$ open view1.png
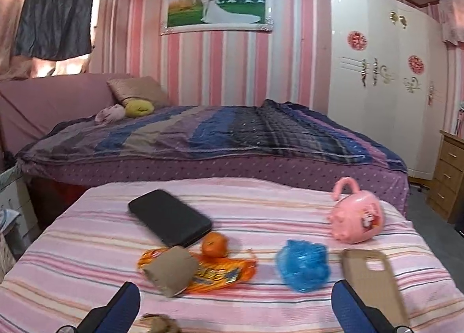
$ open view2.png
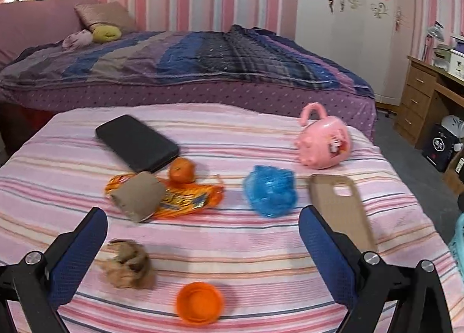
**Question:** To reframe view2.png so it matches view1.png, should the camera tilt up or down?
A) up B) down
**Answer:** A)

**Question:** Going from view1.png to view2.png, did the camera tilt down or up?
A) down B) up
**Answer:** A)

